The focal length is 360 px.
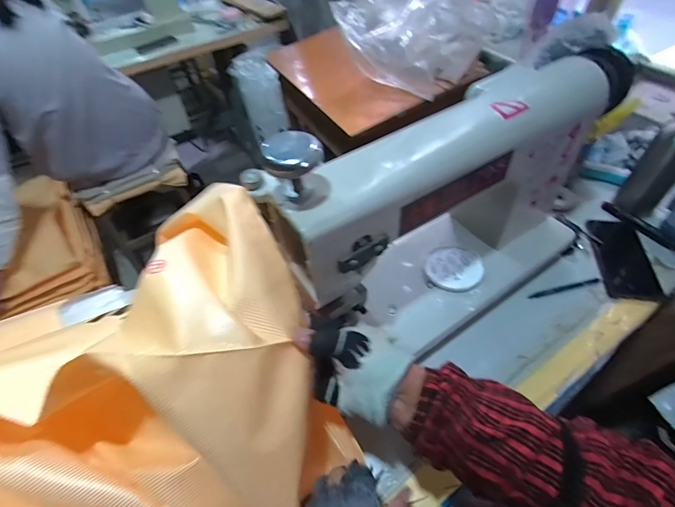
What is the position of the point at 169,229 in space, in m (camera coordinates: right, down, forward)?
(-0.208, -0.029, 0.447)

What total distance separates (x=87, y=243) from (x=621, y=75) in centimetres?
150.6

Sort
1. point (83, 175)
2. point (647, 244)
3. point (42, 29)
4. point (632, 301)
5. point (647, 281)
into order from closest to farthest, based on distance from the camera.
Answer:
1. point (632, 301)
2. point (647, 244)
3. point (647, 281)
4. point (42, 29)
5. point (83, 175)

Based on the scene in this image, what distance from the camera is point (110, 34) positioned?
4.928 feet

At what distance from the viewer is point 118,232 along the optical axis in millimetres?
1335

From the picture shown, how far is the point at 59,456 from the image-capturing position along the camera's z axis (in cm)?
34.9

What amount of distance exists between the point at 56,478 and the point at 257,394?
218 mm

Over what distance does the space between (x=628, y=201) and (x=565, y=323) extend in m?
0.340

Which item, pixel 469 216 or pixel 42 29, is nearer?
pixel 469 216

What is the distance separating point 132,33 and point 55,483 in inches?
68.24

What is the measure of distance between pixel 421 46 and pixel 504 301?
74.6cm

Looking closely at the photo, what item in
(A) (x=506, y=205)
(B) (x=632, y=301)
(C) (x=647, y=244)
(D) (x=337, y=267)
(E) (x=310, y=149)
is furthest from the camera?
(C) (x=647, y=244)

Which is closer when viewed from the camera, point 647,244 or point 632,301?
point 632,301

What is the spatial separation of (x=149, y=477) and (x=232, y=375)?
16.6 centimetres

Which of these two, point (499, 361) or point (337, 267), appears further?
point (499, 361)

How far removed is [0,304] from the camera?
1011mm

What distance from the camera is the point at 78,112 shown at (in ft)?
3.254

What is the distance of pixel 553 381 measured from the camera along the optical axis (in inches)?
21.84

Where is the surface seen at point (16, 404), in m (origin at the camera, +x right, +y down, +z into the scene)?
(-0.285, 0.134, 0.321)

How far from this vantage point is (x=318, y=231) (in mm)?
338

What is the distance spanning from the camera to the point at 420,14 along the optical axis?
0.919 m

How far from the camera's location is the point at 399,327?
50.9 cm

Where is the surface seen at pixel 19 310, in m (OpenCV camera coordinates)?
(-0.908, 0.163, 1.034)
